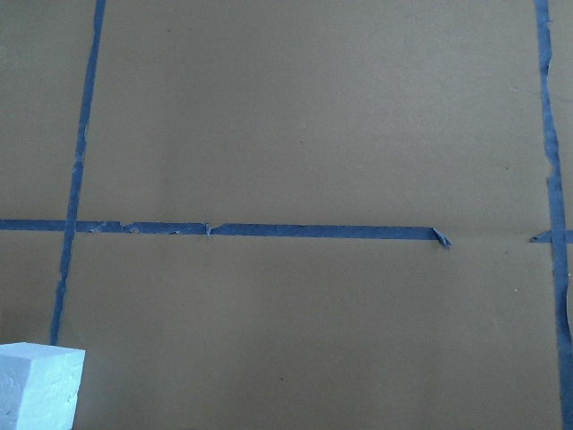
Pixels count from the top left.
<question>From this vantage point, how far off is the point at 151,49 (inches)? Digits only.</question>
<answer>15.2</answer>
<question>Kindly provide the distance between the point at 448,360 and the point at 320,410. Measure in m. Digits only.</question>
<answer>0.100</answer>
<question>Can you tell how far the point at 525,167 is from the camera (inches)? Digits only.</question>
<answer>12.5</answer>
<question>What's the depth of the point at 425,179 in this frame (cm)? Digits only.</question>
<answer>32.6</answer>
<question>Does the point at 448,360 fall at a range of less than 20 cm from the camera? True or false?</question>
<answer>false</answer>
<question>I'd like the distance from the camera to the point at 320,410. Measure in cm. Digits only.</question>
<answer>30.5</answer>
